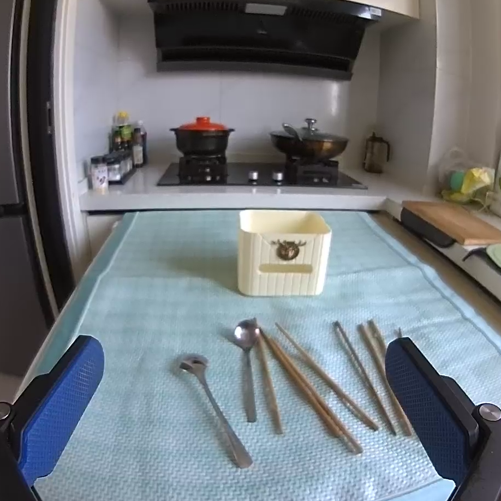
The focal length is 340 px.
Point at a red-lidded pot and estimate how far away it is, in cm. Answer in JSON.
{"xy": [201, 137], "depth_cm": 120.1}
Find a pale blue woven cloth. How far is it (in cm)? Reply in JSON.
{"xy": [146, 477], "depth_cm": 27.6}
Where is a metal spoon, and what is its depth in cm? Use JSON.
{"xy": [195, 363], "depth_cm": 43.8}
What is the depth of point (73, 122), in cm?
91.2
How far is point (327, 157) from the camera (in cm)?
125.6
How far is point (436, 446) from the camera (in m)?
0.07
